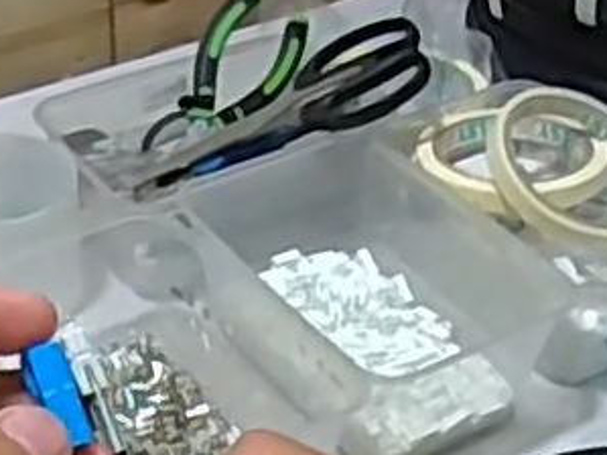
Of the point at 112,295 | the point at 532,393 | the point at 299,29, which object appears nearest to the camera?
the point at 532,393

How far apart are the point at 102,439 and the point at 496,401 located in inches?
12.66

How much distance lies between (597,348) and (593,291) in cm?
4.1

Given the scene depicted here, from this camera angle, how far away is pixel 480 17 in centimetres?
89.3

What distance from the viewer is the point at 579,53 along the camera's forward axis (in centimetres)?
81.0

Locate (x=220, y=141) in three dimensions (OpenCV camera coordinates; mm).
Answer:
(-45, -47, 723)

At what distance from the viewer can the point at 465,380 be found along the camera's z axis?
615 millimetres

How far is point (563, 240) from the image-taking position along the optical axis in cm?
64.7

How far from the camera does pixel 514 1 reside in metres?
0.832

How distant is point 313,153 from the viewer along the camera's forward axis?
0.695 m

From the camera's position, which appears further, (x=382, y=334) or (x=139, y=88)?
(x=139, y=88)

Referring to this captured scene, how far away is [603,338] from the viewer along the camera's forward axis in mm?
629

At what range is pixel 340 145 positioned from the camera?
2.274 feet

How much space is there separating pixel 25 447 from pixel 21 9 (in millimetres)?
727

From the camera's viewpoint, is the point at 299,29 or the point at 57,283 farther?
the point at 299,29

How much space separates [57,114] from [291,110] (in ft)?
0.453

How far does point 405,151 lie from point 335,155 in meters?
0.036

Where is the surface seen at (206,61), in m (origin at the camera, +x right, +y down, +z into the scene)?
(-0.054, -0.092, 0.743)

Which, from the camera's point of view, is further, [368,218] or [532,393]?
[368,218]

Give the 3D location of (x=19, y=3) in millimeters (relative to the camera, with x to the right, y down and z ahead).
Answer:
(-208, -164, 975)

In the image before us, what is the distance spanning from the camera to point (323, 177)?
2.310ft

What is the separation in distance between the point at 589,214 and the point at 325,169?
0.138 meters

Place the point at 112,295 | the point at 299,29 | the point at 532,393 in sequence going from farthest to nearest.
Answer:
the point at 299,29, the point at 112,295, the point at 532,393
